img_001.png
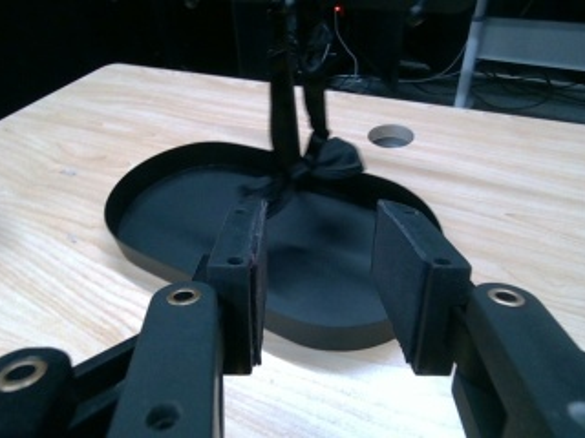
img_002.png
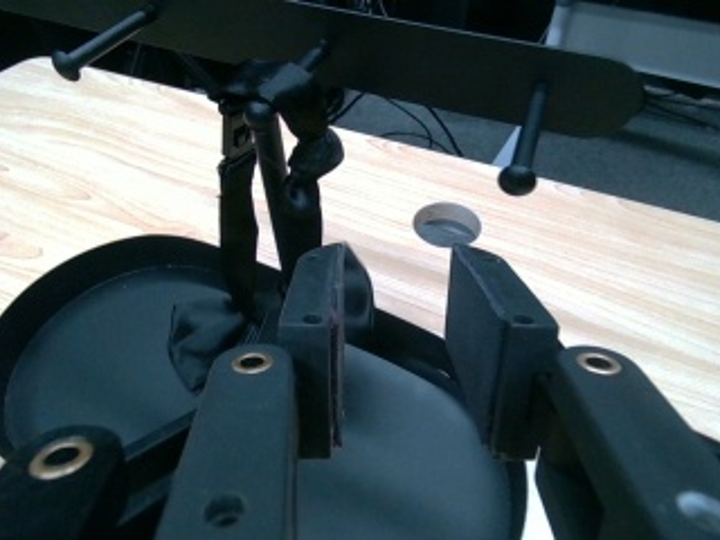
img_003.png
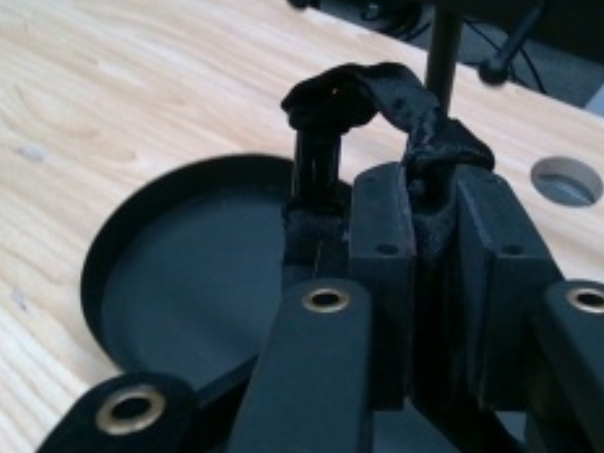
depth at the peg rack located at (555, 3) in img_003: 16.3 cm
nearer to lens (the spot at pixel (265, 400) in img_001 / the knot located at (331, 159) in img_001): The spot at pixel (265, 400) in img_001
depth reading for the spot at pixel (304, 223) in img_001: 34.5 cm
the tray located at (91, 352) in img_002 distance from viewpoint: 29.1 cm
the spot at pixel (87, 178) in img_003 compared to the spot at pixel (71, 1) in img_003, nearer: The spot at pixel (87, 178) in img_003
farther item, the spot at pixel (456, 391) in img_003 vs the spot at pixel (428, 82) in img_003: The spot at pixel (428, 82) in img_003
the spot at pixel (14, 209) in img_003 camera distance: 38.0 cm
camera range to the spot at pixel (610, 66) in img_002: 12.4 cm
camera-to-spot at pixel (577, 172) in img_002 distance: 143.4 cm
